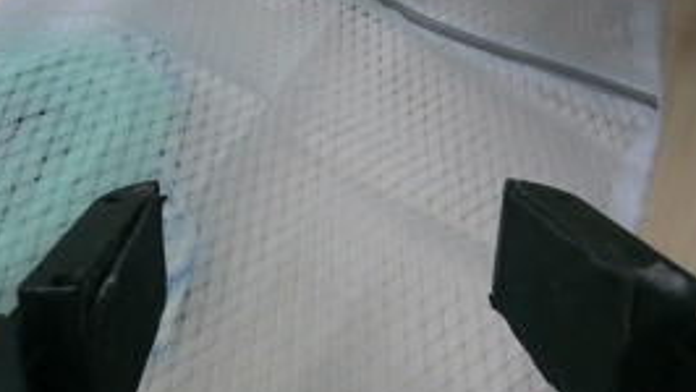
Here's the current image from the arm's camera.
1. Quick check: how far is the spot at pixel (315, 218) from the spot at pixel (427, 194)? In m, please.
0.047 m
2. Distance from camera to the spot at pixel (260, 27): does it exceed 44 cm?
no
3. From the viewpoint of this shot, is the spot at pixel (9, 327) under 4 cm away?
no
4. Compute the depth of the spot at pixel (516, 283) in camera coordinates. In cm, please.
9.8 cm
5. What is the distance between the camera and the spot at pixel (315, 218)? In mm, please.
215 mm
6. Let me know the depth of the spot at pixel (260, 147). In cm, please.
22.8 cm
